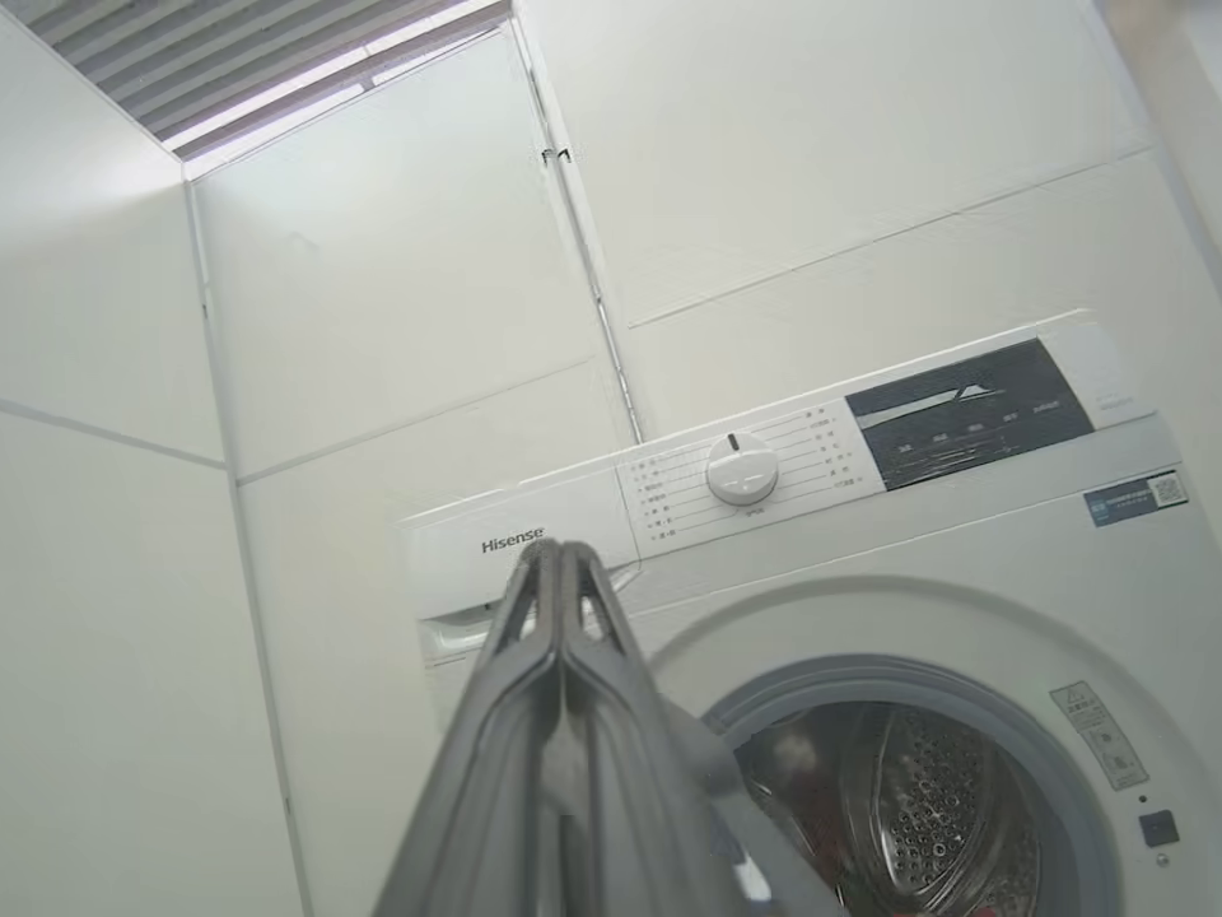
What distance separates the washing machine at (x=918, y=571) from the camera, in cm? 38.8
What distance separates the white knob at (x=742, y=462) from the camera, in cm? 41.3
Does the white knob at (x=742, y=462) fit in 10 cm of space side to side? Yes.
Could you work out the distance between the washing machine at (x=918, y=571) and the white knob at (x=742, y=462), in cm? 12.5
